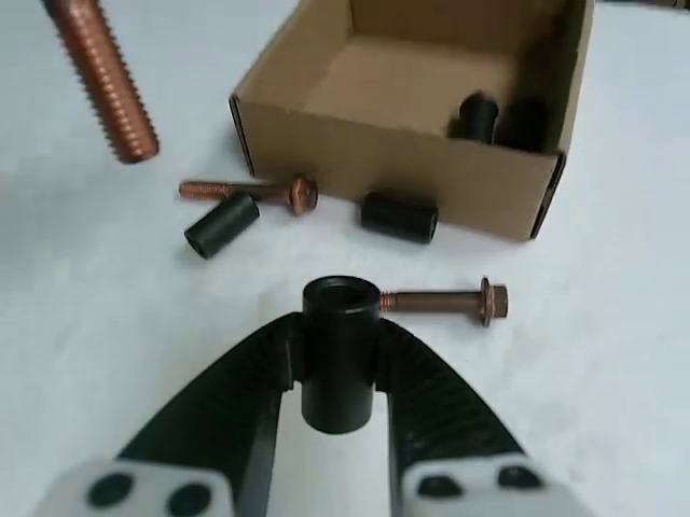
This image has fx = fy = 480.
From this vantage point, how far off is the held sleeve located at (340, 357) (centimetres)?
Approx. 12.5 centimetres.
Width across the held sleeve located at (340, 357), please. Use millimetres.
Approx. 19 millimetres.
